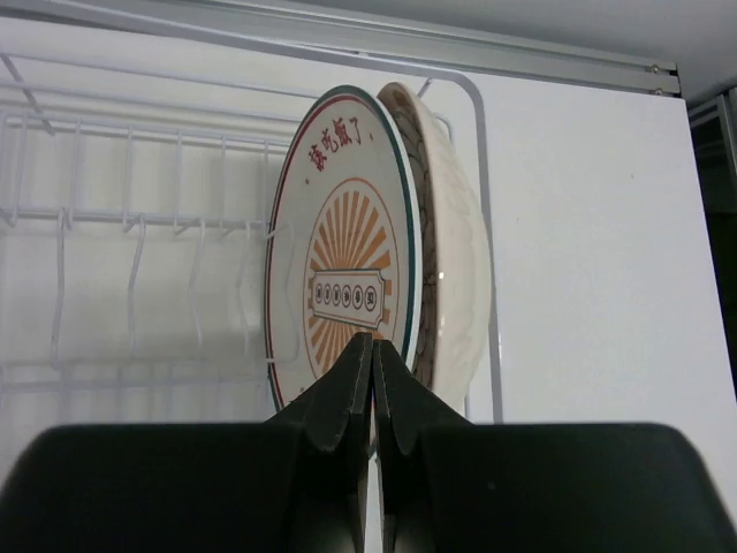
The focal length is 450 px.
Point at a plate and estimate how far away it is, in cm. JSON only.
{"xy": [456, 259], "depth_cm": 16.2}
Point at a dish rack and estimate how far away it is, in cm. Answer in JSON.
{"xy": [139, 167], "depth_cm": 32.2}
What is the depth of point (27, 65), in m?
0.307
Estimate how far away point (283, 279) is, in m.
0.288
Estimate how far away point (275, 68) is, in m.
0.366
